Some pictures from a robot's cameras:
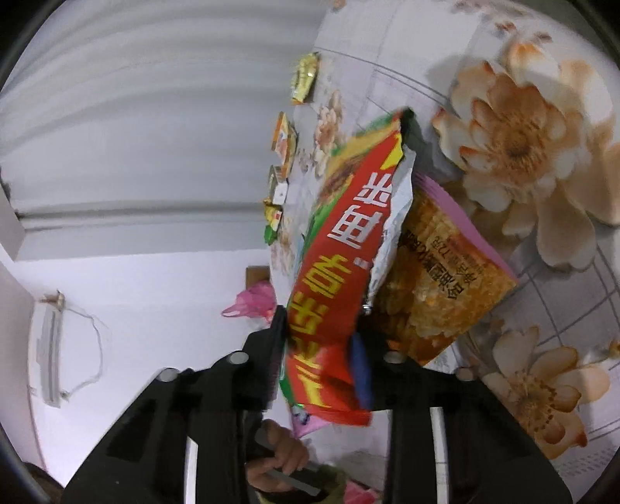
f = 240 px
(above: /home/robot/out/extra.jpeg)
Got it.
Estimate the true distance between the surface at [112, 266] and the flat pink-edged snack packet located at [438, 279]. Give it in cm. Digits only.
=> 165.4
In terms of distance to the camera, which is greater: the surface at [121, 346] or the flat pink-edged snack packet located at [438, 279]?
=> surface at [121, 346]
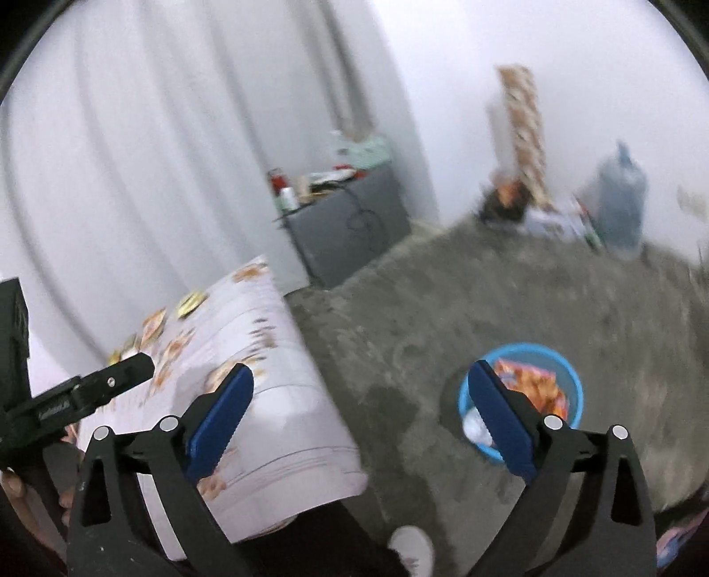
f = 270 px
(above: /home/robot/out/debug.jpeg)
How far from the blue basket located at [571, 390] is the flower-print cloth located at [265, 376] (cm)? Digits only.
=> 55.0
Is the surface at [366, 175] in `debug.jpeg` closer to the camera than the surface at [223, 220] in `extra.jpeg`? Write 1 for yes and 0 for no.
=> 1
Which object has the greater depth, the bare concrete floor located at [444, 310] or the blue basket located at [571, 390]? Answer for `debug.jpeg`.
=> bare concrete floor
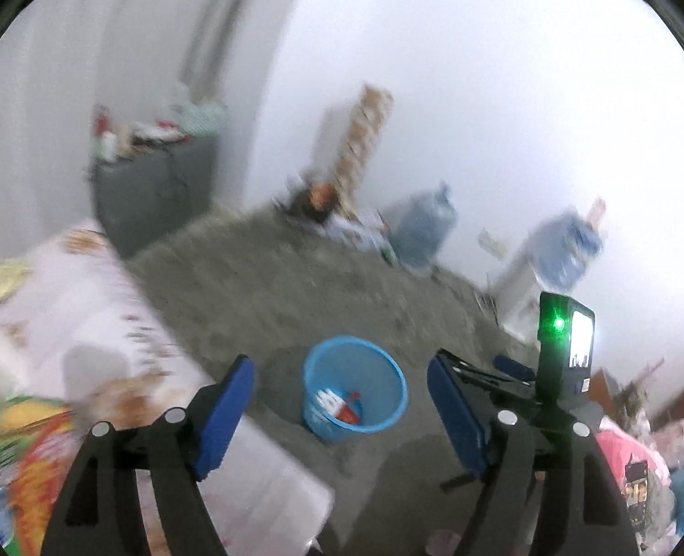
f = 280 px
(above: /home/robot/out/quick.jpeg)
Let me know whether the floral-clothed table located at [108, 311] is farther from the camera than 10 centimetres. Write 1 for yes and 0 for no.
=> 1
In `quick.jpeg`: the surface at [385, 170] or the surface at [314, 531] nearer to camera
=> surface at [314, 531]
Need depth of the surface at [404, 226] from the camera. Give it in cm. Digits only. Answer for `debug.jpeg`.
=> 136.0
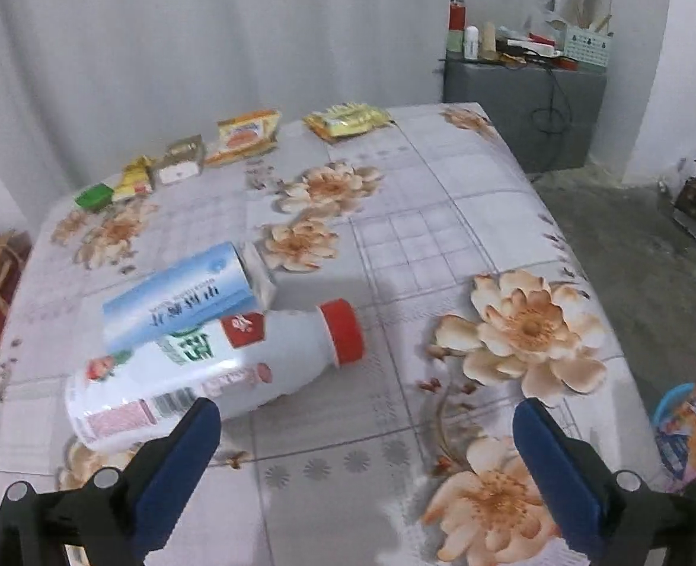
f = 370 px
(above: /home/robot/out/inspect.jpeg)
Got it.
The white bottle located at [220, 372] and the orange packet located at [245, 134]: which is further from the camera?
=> orange packet
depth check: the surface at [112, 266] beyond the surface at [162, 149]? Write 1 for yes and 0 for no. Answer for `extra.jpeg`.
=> 1
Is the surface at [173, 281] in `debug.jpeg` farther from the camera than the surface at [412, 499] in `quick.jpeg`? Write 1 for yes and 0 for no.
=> 1
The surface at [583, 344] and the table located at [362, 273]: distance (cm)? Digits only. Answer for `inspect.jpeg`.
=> 18.0
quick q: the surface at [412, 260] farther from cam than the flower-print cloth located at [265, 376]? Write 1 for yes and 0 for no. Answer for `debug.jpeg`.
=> 1
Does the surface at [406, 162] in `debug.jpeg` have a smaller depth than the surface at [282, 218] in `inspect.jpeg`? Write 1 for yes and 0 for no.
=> 0
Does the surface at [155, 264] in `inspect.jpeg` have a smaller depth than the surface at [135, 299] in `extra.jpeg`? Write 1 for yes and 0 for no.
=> 1
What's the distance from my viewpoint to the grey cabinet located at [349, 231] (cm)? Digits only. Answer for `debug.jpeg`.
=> 120.4
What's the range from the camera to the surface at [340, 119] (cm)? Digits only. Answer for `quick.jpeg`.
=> 143.7
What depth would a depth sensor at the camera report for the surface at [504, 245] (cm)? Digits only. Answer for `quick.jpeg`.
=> 141.5
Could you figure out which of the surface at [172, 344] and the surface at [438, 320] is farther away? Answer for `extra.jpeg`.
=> surface at [172, 344]
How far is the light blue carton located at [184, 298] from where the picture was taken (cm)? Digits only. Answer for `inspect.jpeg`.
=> 25.4
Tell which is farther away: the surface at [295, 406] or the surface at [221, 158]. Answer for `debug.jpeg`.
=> surface at [221, 158]
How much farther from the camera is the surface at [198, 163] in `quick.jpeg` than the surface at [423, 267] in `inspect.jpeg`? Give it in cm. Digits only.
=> 72.7
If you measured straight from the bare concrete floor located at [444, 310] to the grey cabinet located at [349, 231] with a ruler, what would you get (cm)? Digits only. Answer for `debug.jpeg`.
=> 55.2
